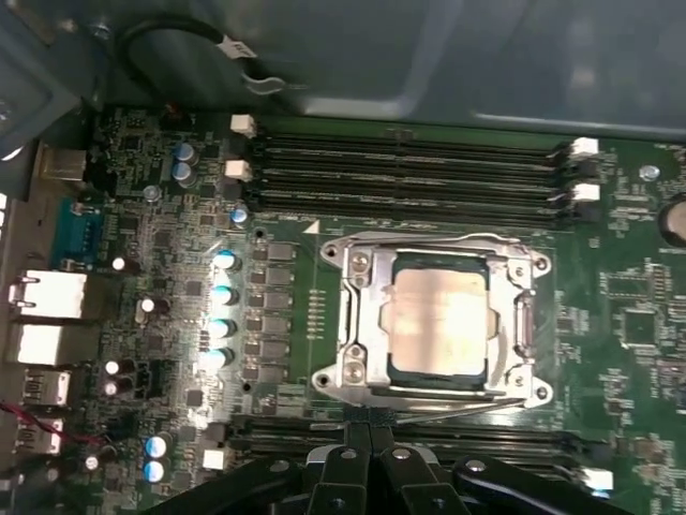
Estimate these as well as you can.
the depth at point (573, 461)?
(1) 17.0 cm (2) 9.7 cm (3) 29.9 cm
1
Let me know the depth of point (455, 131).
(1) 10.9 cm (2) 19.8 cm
2
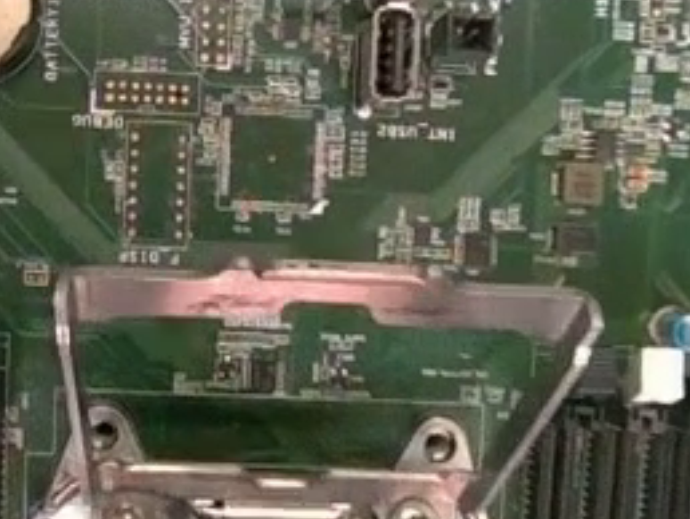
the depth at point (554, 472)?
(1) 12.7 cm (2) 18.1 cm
2
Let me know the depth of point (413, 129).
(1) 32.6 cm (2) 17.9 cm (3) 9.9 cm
2
